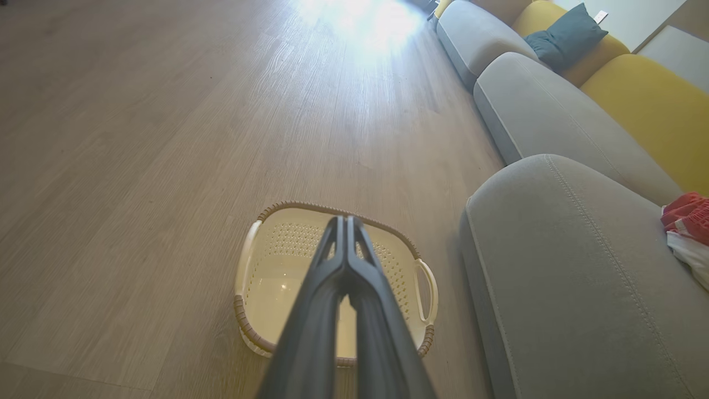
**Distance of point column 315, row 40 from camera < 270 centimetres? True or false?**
true

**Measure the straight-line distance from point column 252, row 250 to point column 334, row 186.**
~37.3 centimetres

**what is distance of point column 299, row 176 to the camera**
~71.2 centimetres

